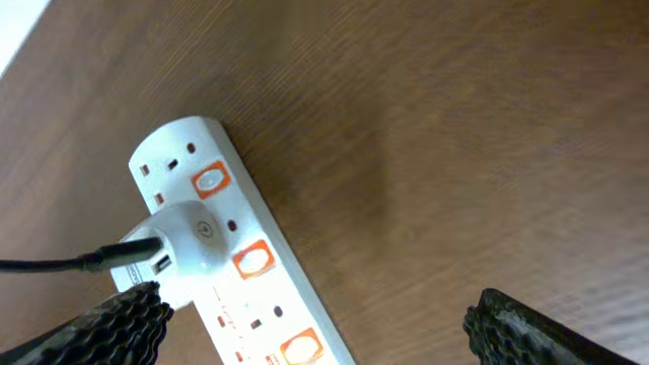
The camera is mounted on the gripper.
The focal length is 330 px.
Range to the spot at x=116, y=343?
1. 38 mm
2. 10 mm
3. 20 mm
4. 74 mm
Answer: 4
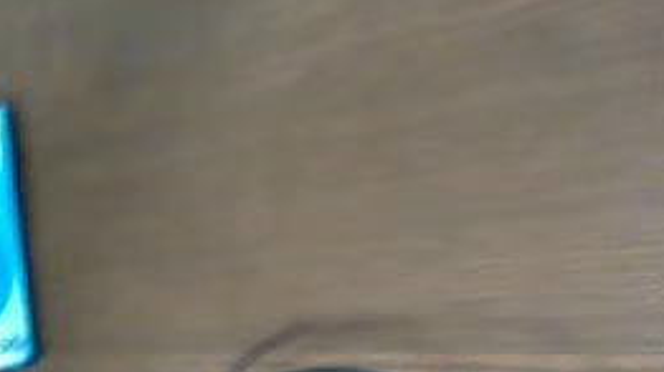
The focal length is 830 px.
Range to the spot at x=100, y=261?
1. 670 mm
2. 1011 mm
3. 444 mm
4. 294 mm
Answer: 3
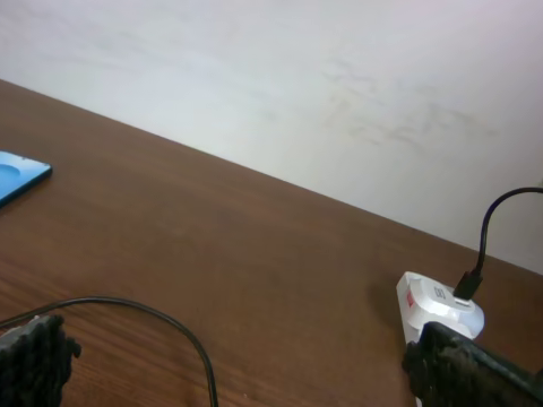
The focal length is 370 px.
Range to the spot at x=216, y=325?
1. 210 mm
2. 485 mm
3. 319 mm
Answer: 3
